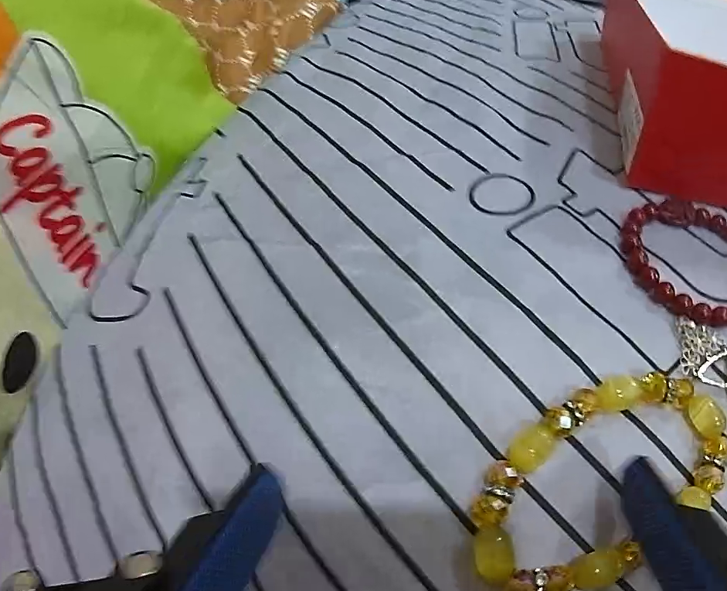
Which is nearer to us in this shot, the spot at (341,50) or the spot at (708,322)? spot at (708,322)
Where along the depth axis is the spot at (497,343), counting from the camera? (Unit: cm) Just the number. 14.0
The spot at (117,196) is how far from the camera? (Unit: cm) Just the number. 20.5
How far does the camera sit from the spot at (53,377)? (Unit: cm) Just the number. 16.0
